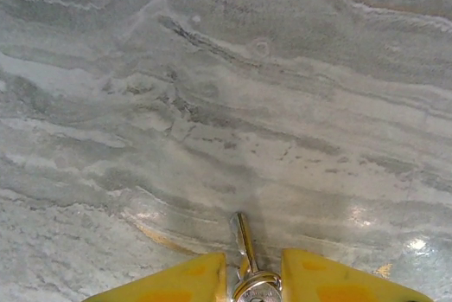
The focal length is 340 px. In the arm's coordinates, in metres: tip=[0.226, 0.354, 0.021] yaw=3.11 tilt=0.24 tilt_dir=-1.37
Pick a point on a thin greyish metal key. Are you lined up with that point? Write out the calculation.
Thin greyish metal key: pixel (256, 299)
Where the gripper would land: (255, 265)
Offset right in the image ≈ 0.000 m
Offset up in the image ≈ -0.011 m
Image right, in the arm's axes = (cos(yaw), sin(yaw)) = (cos(3.11), sin(3.11)) = (-1.000, 0.032)
Image up, in the arm's axes = (-sin(yaw), cos(yaw)) = (-0.032, -1.000)
Move = offset right × image right + offset up × image up = 0.000 × (-1.000, 0.032) + (-0.011) × (-0.032, -1.000) = (0.000, 0.011) m
Goal = tip + move = (0.226, 0.354) + (0.000, 0.011) = (0.226, 0.365) m
Distance to move = √(0.000² + 0.011²) = 0.011 m
Lined up (within 0.02 m)? 0.011 < 0.02, so yes
